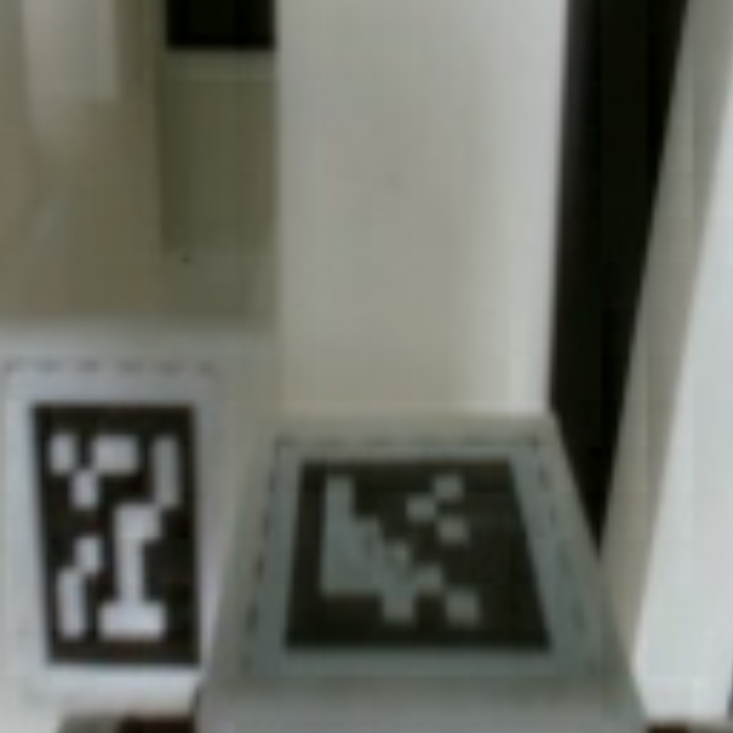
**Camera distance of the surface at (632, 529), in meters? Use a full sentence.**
From the viewpoint of this photo, the surface at (632, 529) is 0.191 meters away.

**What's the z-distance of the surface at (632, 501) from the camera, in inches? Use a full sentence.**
The depth of the surface at (632, 501) is 7.6 inches.

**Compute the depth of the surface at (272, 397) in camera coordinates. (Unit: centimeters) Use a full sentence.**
The surface at (272, 397) sits 10.6 centimeters from the camera.

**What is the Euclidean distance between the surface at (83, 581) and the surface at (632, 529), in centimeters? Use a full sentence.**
A string stretched from the surface at (83, 581) to the surface at (632, 529) would measure 12.0 centimeters.

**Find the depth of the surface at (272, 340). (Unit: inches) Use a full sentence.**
The range from the camera to the surface at (272, 340) is 4.1 inches.

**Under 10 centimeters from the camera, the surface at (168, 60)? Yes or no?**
no

